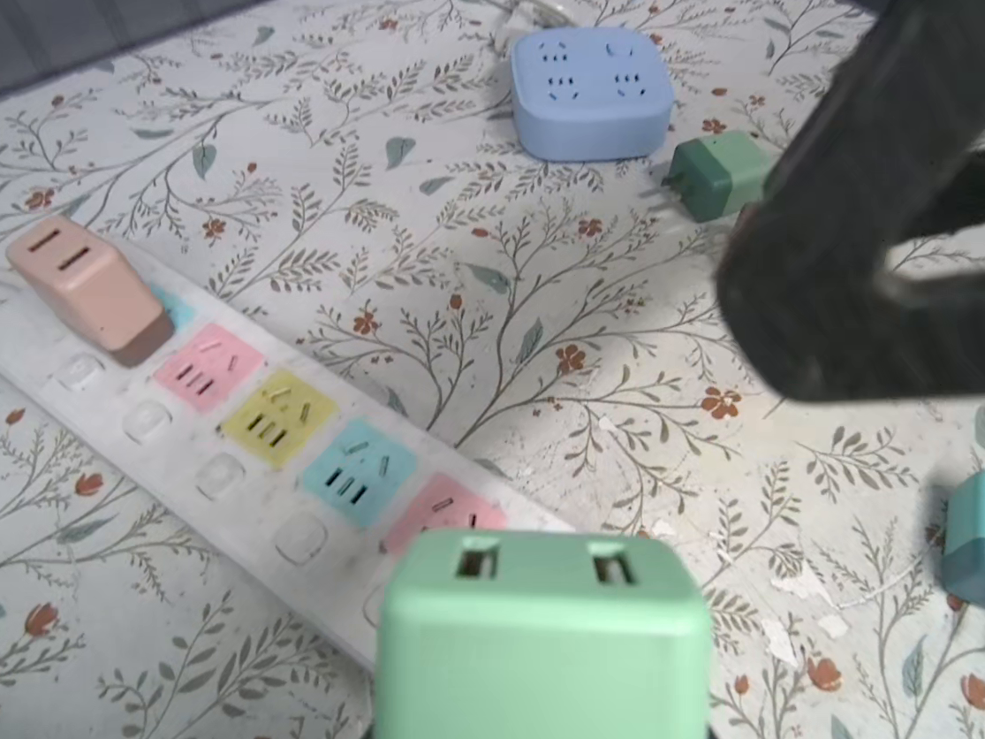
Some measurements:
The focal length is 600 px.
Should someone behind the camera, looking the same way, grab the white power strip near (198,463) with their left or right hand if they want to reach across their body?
Right
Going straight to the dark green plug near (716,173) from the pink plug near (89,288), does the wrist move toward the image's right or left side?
Right
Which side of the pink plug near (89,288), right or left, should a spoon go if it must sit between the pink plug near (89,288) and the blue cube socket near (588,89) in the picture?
Right
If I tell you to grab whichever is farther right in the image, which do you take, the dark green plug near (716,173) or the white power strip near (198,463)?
The dark green plug
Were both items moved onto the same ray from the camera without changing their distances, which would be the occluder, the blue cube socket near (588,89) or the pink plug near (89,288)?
The pink plug
